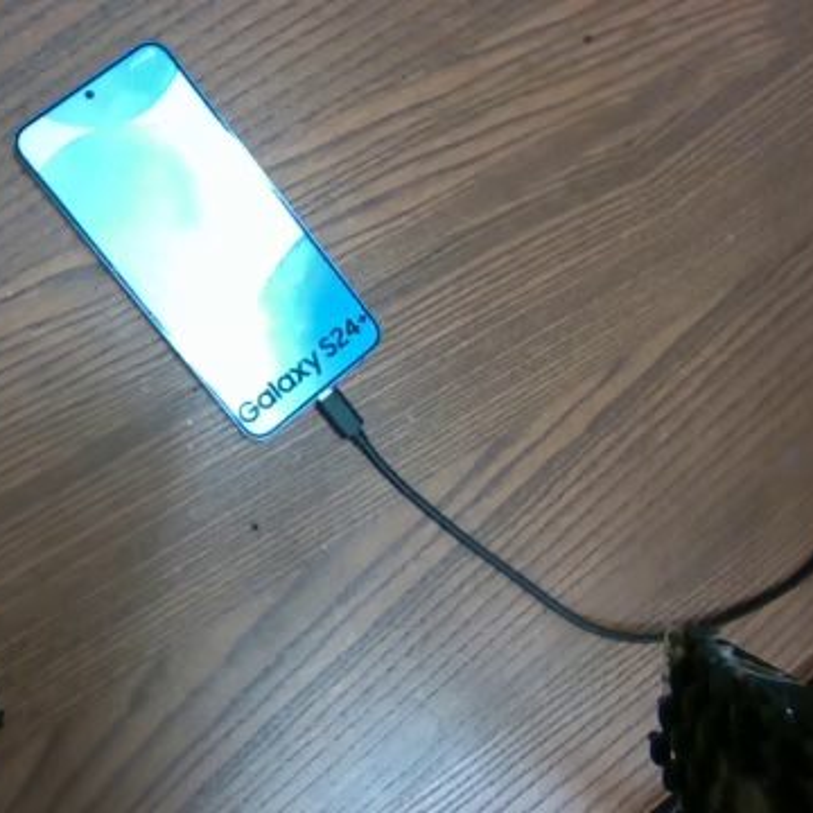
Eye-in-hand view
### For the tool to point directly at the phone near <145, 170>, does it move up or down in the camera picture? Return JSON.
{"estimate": "up"}

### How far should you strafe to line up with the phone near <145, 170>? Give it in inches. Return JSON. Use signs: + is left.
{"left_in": 3.0}

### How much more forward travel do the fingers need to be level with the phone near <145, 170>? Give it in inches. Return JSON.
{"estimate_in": 9.4}

